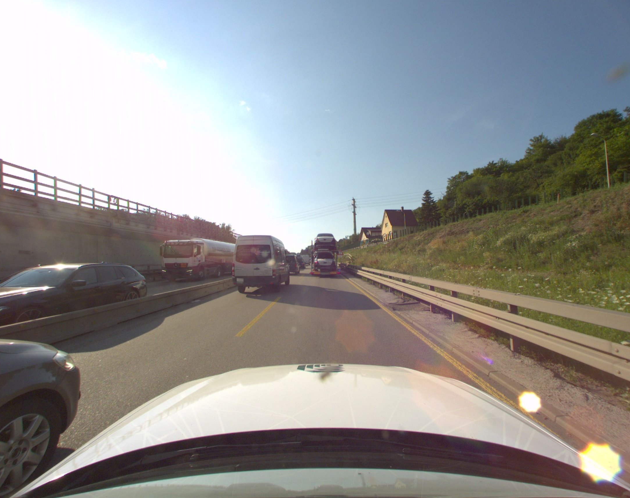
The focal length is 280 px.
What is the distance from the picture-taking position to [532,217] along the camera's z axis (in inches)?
853

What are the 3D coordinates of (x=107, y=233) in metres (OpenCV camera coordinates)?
(-15.59, -1.15, 21.19)

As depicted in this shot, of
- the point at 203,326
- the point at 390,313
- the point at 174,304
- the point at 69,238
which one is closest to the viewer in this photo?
the point at 203,326

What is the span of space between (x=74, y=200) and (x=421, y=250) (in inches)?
1180

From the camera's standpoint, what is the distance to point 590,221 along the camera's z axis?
16.1 m

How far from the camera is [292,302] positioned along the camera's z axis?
395 inches

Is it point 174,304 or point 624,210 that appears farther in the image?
point 624,210

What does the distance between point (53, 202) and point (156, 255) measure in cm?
1221

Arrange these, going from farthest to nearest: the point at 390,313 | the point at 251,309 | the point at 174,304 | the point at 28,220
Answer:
1. the point at 28,220
2. the point at 174,304
3. the point at 251,309
4. the point at 390,313

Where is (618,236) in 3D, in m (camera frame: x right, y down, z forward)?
(14.06, -0.54, 12.96)

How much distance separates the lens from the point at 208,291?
1244 cm

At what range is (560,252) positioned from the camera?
46.6 ft

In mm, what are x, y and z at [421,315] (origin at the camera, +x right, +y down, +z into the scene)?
(2713, 1688, 7125)

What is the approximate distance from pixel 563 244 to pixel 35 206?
27.8m

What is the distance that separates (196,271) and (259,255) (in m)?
10.9

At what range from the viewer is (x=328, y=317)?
7.49m

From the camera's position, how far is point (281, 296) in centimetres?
1159

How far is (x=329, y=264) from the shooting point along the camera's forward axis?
75.5 ft

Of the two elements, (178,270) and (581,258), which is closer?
(581,258)

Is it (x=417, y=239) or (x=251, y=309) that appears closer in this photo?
(x=251, y=309)

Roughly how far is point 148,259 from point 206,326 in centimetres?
2447

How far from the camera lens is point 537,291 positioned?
8842 mm

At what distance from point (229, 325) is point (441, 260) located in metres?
22.9
